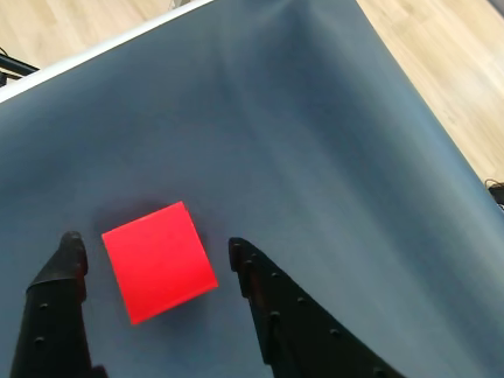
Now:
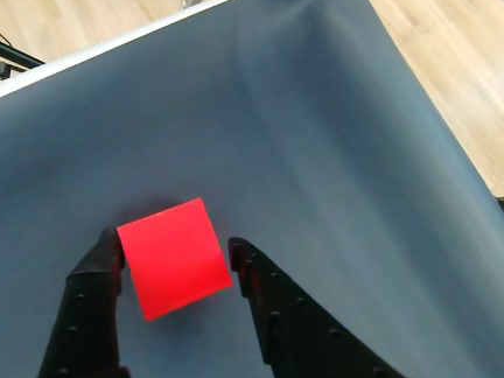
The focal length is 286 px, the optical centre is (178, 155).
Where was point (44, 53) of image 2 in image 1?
[41, 59]
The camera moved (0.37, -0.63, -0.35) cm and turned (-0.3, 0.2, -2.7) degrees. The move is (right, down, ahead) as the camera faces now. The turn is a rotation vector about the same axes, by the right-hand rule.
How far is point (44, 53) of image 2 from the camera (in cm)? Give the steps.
Same point in image 1: (41, 59)
Lens distortion: small
Without the rotation = (41, 59) rotated by (0.3, -0.2, 2.7) degrees = (44, 51)
Shift in y = 51 − 53 = -2 px, too small to triangulate
Estimated depth ≈ 98.4 cm
